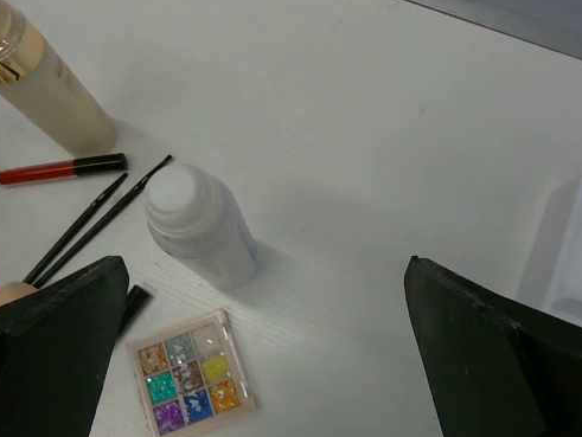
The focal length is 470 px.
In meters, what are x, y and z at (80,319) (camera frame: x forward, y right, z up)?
(0.113, -0.052, -0.025)

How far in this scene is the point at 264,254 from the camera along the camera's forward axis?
0.334 metres

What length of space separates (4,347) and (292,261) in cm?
25.7

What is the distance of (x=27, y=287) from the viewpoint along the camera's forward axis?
0.308 m

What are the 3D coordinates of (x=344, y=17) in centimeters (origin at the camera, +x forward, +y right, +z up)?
(38.8, 4.5, 16.9)

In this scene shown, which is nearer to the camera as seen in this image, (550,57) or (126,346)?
(126,346)

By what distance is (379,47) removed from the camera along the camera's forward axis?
379 millimetres

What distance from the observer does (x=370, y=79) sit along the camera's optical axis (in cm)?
37.1

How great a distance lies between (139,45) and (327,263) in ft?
0.796

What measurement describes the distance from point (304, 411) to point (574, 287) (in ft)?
0.642

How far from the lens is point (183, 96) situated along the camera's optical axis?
370 millimetres

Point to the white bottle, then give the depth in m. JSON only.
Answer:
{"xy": [198, 225], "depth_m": 0.195}

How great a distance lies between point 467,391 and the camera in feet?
0.346

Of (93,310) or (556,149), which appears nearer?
(93,310)

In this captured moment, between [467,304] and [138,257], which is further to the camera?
[138,257]

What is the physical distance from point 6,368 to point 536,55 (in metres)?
0.413

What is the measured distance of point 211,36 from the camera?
15.19 inches

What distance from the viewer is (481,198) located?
0.342 metres
